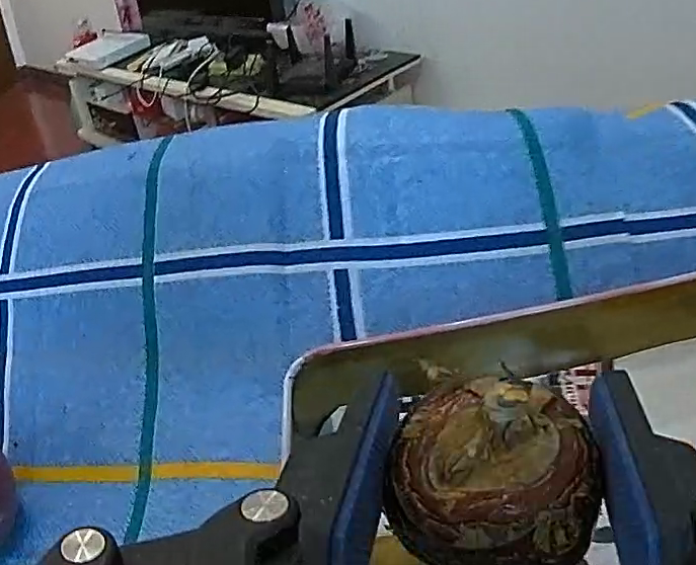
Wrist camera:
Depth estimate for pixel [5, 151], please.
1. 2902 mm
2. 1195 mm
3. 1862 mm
1. 2902 mm
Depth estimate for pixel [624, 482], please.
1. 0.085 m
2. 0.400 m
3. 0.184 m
1. 0.085 m
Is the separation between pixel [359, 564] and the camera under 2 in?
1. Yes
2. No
2. No
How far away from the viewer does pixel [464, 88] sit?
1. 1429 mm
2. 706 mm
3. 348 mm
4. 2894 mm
1. 1429 mm
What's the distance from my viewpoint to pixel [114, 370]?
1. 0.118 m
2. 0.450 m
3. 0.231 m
3. 0.231 m
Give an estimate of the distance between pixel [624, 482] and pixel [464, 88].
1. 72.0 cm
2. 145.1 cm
2. 145.1 cm
